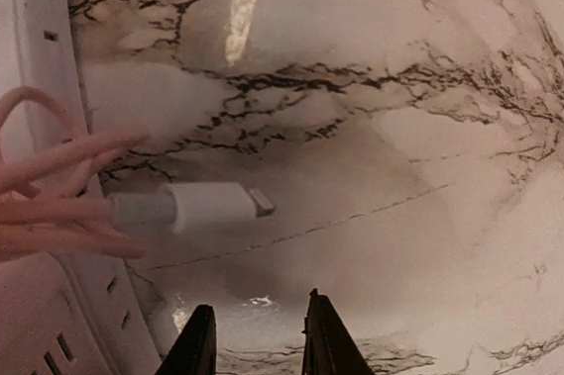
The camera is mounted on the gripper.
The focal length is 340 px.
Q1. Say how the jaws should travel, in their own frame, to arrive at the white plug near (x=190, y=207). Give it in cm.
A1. left by 1.9 / up by 2.6 / forward by 2.2

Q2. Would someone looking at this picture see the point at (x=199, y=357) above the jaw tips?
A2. no

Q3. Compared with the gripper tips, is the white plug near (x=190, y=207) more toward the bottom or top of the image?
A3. top

